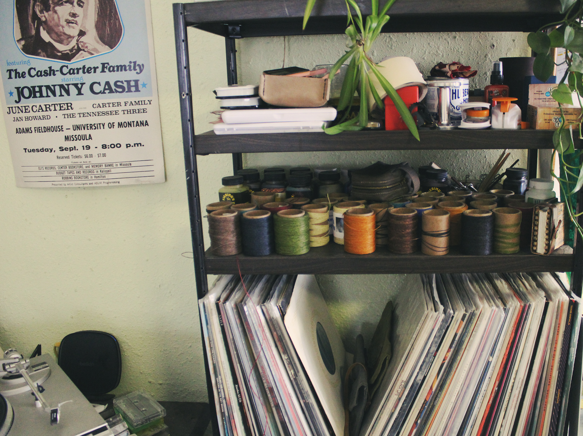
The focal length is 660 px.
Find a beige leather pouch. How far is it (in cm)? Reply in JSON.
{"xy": [293, 90], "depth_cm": 110.5}
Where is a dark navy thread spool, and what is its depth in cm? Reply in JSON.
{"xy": [257, 232], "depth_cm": 114.3}
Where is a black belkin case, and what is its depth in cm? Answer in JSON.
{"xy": [91, 361], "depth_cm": 154.3}
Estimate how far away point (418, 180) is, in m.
1.246
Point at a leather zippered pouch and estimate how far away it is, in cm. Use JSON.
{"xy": [384, 181], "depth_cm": 121.6}
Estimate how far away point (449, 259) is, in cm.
112.8
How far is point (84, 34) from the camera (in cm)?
140.1
